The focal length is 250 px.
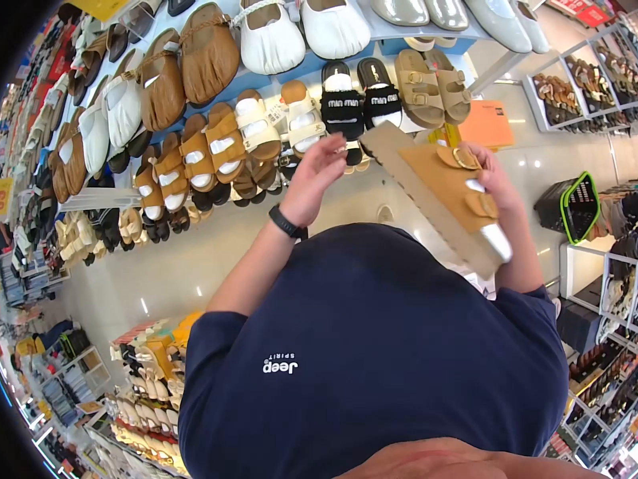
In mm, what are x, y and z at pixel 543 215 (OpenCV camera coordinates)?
(1949, -229, 1469)

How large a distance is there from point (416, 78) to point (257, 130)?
42.5 centimetres

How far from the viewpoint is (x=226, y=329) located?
0.326 metres

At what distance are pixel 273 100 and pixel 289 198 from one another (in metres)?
0.445

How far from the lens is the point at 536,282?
1.004ft

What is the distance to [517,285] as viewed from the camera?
31.8 centimetres

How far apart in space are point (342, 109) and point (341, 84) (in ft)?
0.223

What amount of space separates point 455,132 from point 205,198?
1099mm

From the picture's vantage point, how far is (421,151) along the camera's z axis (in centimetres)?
25.1

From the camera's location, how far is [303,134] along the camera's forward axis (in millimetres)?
576

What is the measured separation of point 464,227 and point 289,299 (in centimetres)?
22.4

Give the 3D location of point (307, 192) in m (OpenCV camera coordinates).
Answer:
(-0.016, -0.065, 0.337)

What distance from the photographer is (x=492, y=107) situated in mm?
768

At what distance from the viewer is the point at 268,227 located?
14.74 inches

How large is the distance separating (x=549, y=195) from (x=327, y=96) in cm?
224.1

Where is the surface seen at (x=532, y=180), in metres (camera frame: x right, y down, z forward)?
(1.953, -0.576, 1.583)

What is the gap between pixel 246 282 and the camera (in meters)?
0.364

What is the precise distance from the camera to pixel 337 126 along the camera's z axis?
1.899 feet
